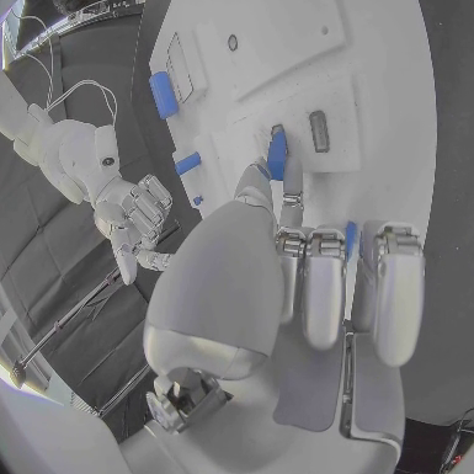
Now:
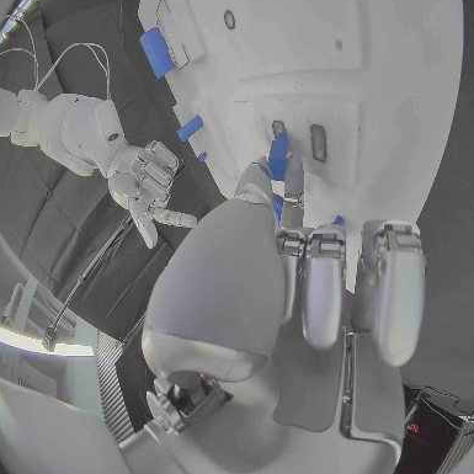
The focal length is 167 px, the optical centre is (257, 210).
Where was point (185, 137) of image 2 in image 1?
[181, 171]
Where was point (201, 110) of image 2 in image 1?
[200, 147]
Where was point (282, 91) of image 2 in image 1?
[279, 98]
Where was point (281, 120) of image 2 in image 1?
[279, 122]
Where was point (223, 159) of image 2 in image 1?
[219, 199]
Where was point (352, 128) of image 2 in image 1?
[349, 101]
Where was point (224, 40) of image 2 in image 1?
[227, 63]
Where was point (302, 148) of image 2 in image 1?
[302, 145]
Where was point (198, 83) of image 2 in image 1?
[199, 120]
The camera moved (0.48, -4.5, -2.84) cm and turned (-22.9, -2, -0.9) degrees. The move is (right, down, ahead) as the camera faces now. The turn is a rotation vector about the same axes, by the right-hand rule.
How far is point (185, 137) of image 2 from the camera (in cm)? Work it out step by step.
In image 1: (181, 171)
Lens distortion: too large to triangulate
Depth by eye ≈ 21.6 cm
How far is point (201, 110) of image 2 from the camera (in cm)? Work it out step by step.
In image 1: (200, 147)
Lens distortion: too large to triangulate
Depth by eye ≈ 20.7 cm
